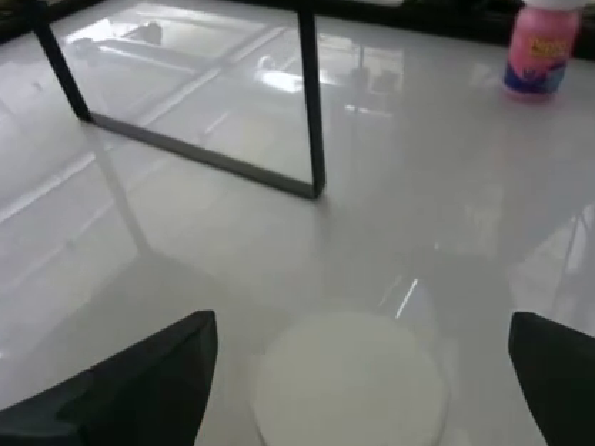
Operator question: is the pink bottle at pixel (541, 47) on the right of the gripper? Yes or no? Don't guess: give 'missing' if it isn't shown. yes
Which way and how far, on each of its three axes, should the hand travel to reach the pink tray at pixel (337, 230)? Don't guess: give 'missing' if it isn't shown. missing
